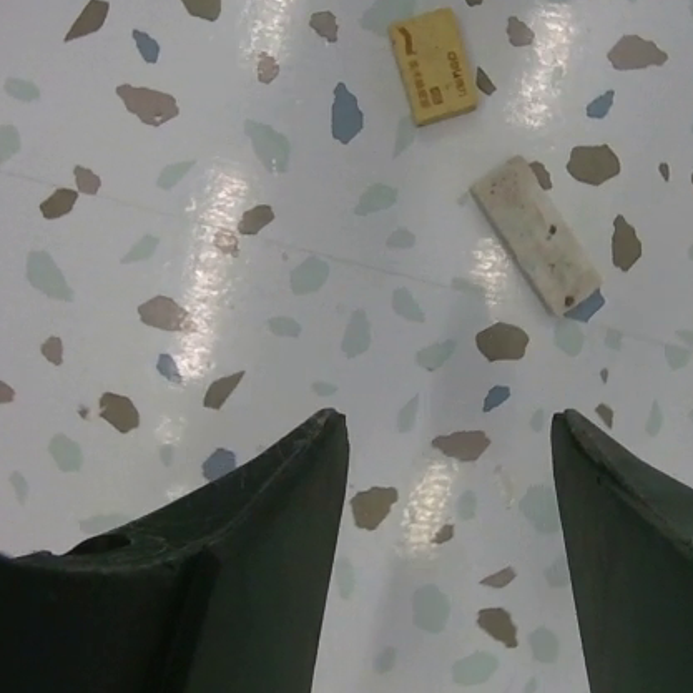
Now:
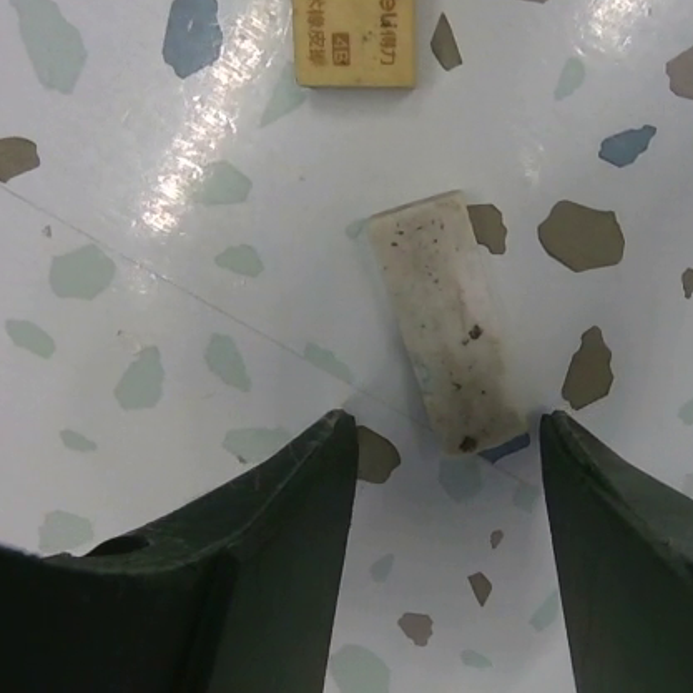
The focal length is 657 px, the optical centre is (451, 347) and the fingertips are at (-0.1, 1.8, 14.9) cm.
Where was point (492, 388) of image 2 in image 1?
[572, 260]
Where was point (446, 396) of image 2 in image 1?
[547, 274]
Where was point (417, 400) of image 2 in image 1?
[529, 287]
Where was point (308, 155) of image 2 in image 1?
[425, 164]
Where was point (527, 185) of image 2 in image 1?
[552, 144]
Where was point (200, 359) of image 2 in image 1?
[390, 309]
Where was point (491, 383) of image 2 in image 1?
[570, 258]
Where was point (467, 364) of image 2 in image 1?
[554, 250]
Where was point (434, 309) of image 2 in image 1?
[525, 223]
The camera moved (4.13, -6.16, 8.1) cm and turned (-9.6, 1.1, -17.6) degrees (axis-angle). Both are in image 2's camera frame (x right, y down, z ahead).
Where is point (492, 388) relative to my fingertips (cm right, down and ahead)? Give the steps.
Match in image 1: (572, 260)
Lens distortion: small
With the camera's turn undone = (572, 260) rotated by (9.6, -1.1, 17.6) degrees = (601, 187)
Parallax in y = 187 - 388 = -201 px
Pixels from centre = 187 - 347 = -160 px
Depth = (focal length × move down - pixels from centre × move ahead) / parallax = (657 × (-6.16) - (-160) × 8.1) / (-201) = (-4047.12 - (-1296)) / (-201) = -2751.12 / (-201) = 13.7 cm
Right of the camera = (x - centre x) × depth / focal length = (492 - 451) × 13.7 / 657 = 0.9 cm
Down from the camera = (y - centre y) × depth / focal length = (388 - 347) × 13.7 / 657 = 0.9 cm
Offset = (right, down, depth) - fingertips = (0.9, 0.9, 13.7) - (-0.1, 1.8, 14.9) = (1.0, -0.9, -1.2) cm
Between the fingers? maybe
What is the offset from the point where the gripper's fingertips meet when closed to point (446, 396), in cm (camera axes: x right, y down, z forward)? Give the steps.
Match in image 1: (547, 274)
Lens distortion: small
With the camera's turn undone = (547, 274) rotated by (9.6, -1.1, 17.6) degrees = (572, 193)
Parallax in y = 193 - 396 = -203 px
Pixels from centre = 193 - 347 = -154 px
Depth = (focal length × move down - pixels from centre × move ahead) / parallax = (657 × (-6.16) - (-154) × 8.1) / (-203) = (-4047.12 - (-1247.4)) / (-203) = -2799.72 / (-203) = 13.8 cm
Right of the camera = (x - centre x) × depth / focal length = (446 - 451) × 13.8 / 657 = -0.1 cm
Down from the camera = (y - centre y) × depth / focal length = (396 - 347) × 13.8 / 657 = 1.0 cm
Offset = (right, down, depth) - fingertips = (-0.1, 1.0, 13.8) - (-0.1, 1.8, 14.9) = (0.0, -0.8, -1.1) cm
Between the fingers? maybe
